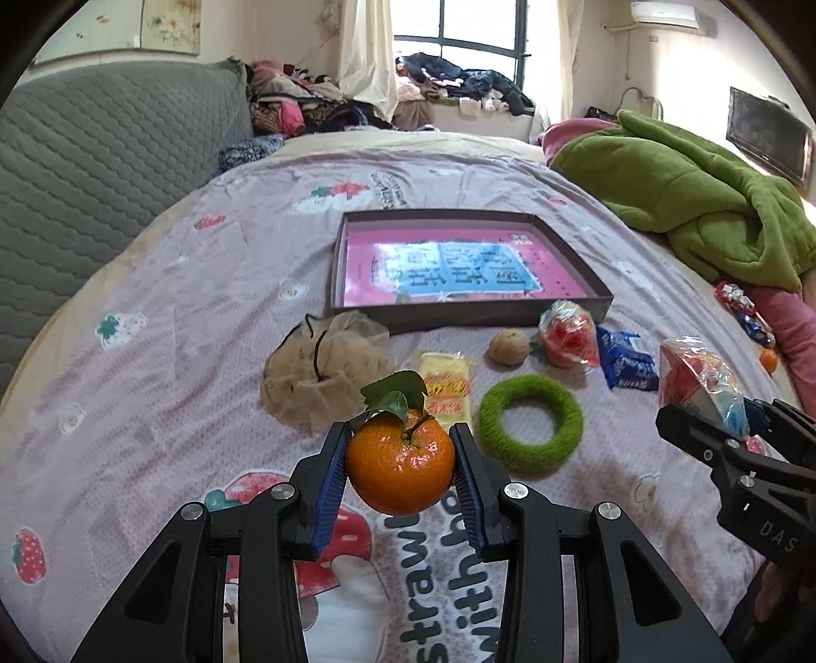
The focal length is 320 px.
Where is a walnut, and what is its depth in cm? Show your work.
Location: (509, 347)
Edges: (505, 367), (514, 328)
Span in the image = sqrt((514 - 505)^2 + (367 - 328)^2) = 40 px
True span ≈ 3.3 cm
Distance = focal length * true span / span in the image = 320 * 3.3 / 40 = 26.4 cm
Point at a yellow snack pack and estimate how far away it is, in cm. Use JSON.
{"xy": [447, 388], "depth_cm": 20.9}
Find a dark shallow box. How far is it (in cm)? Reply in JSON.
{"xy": [476, 313], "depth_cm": 28.3}
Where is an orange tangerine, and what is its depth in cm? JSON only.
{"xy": [401, 472], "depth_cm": 9.2}
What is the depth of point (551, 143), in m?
0.74
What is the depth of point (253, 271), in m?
0.35
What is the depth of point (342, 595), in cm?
12.9
